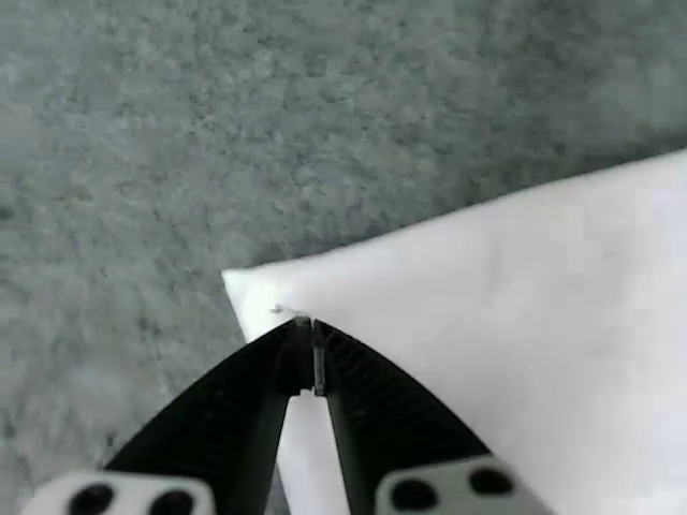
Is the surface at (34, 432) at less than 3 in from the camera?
no
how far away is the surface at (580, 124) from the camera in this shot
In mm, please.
159 mm.
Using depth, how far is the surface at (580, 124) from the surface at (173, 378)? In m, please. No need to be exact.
My estimate is 0.15 m.
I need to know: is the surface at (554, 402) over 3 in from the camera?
yes
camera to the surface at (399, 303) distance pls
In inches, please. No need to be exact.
The surface at (399, 303) sits about 6 in away.
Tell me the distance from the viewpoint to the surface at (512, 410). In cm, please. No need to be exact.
16 cm from the camera.
